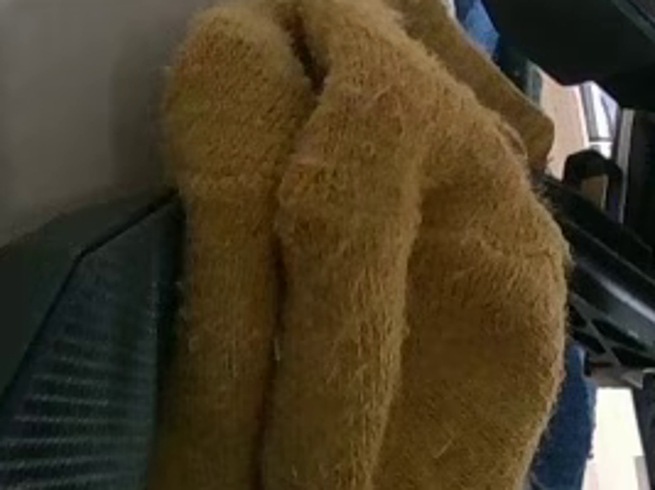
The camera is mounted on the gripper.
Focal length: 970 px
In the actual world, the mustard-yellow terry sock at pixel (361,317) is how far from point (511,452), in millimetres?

24 millimetres

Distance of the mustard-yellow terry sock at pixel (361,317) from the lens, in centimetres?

9 centimetres

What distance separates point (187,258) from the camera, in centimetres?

10 centimetres

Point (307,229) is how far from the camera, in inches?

4 inches

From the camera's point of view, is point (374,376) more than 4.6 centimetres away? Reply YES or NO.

YES

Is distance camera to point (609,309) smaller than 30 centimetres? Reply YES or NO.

YES

